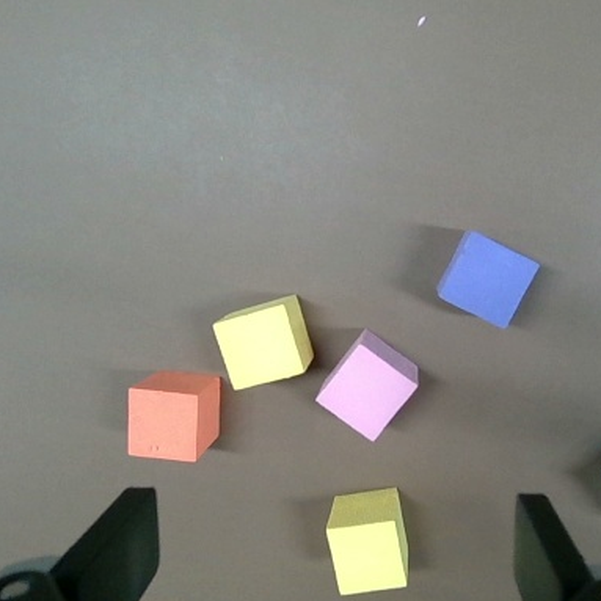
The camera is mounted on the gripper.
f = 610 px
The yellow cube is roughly 0.067 m across.
